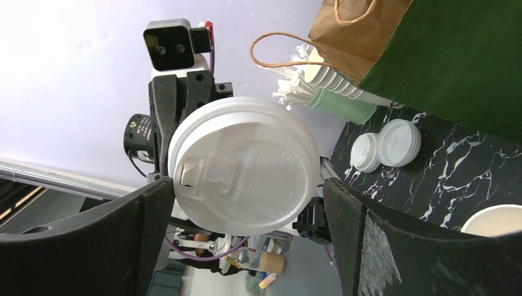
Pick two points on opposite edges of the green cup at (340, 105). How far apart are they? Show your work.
Real size ~ 15.5 cm
Endpoints: (312, 97), (371, 115)
Apparent size = sqrt((371 - 312)**2 + (115 - 97)**2) = 62 px
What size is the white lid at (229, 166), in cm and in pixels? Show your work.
Real size ~ 8.2 cm
Endpoints: (168, 166), (319, 166)
Apparent size = 319 - 168 = 151 px
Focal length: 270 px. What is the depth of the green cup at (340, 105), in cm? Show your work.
Depth = focal length * real size / apparent size = 270 * 15.5 / 62 = 67.5 cm
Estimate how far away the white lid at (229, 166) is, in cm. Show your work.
Depth = focal length * real size / apparent size = 270 * 8.2 / 151 = 14.7 cm
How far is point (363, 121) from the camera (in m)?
0.678
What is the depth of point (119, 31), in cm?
65.7
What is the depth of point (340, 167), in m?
0.731
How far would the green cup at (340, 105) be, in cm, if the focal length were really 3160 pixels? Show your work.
Depth = focal length * real size / apparent size = 3160 * 15.5 / 62 = 790.0 cm
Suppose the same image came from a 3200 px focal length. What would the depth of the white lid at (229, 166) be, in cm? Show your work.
Depth = focal length * real size / apparent size = 3200 * 8.2 / 151 = 173.8 cm
